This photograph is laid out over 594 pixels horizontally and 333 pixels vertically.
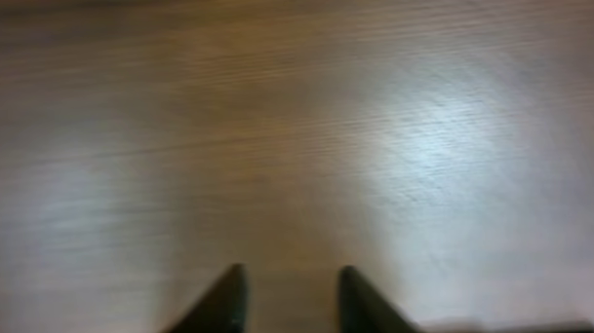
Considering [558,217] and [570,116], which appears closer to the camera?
[570,116]

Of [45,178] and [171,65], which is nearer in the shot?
[171,65]

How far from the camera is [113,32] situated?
132 millimetres

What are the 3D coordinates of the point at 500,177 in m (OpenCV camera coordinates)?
(0.122, 0.007, 0.190)

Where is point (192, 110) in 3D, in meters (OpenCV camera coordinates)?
(-0.051, -0.028, 0.154)

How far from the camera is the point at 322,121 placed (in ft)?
0.53

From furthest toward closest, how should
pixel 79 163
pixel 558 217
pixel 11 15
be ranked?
1. pixel 558 217
2. pixel 79 163
3. pixel 11 15

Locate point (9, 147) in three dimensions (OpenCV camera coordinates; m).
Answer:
(-0.148, -0.010, 0.159)

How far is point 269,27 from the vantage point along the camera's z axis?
0.14 metres

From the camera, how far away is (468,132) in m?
0.17

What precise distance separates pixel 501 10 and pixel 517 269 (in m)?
0.20

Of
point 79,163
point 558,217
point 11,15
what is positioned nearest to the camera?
point 11,15

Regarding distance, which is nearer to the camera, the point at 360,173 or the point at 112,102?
the point at 112,102

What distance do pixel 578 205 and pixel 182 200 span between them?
252 millimetres

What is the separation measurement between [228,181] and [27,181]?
111 millimetres

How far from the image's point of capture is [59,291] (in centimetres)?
22.6

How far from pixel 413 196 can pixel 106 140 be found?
175mm

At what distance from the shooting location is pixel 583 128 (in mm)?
173

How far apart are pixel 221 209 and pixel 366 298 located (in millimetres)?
135

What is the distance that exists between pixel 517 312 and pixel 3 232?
0.40 metres

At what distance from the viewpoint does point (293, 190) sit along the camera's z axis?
18.5cm

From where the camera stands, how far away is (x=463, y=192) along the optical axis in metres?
0.19

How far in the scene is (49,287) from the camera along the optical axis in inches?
8.80
